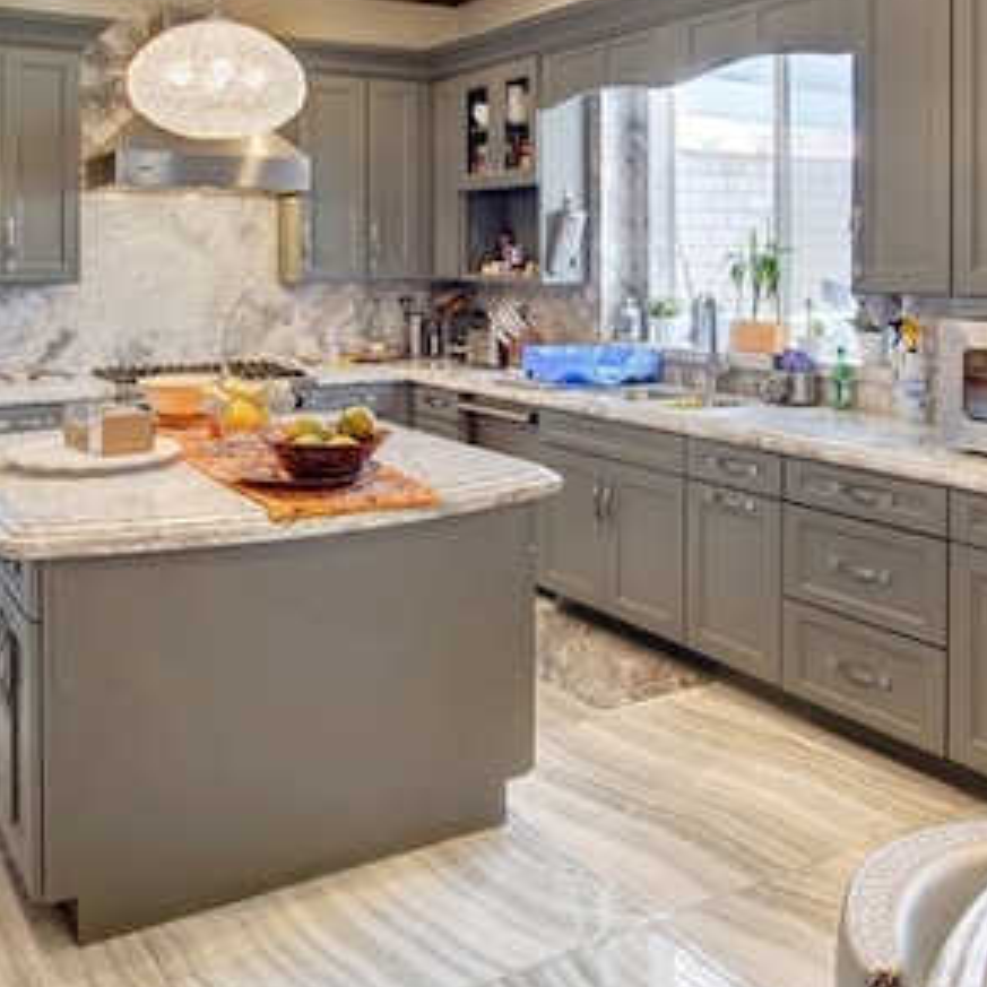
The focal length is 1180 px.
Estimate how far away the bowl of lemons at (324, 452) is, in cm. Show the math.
Edge pixels: (265, 450), (386, 432)
Real size ≈ 27.8 cm
Size in pixels = √((386 − 265)² + (450 − 432)²) = 122 px
Depth = focal length × real size ÷ size in pixels = 1180 × 27.8 ÷ 122 = 268.9 cm
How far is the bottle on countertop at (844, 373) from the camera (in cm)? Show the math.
Edge pixels: (841, 344), (844, 409)
Real size ≈ 23.0 cm
Size in pixels = √((844 − 841)² + (409 − 344)²) = 65 px
Depth = focal length × real size ÷ size in pixels = 1180 × 23.0 ÷ 65 = 417.5 cm
